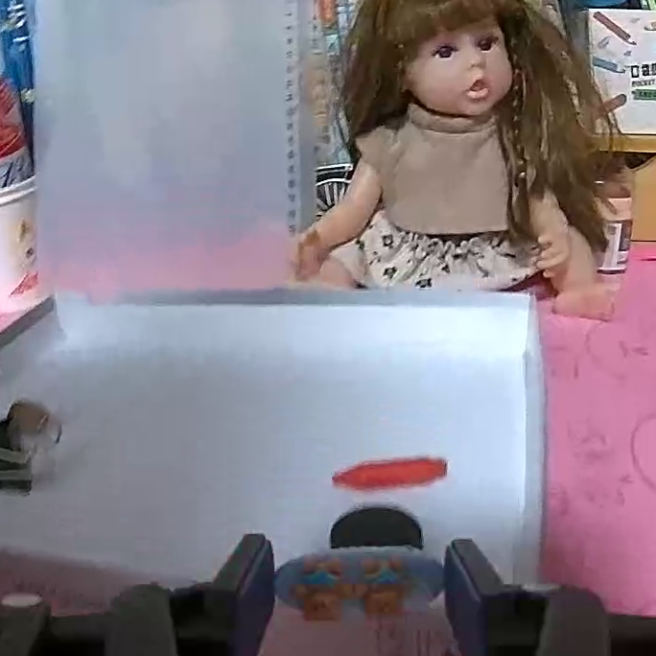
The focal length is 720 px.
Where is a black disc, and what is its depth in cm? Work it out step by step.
Pixel: (376, 527)
Endpoints: (332, 526), (421, 527)
Apparent span = sqrt((421 - 332)**2 + (527 - 526)**2) = 89 px
Physical span ~ 3.3 cm
Distance = focal length * physical span / apparent span = 720 * 3.3 / 89 = 26.7 cm
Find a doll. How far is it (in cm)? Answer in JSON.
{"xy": [460, 146], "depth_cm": 43.3}
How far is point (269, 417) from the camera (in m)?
0.337
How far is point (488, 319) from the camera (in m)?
0.378
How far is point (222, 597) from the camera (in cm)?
10.2
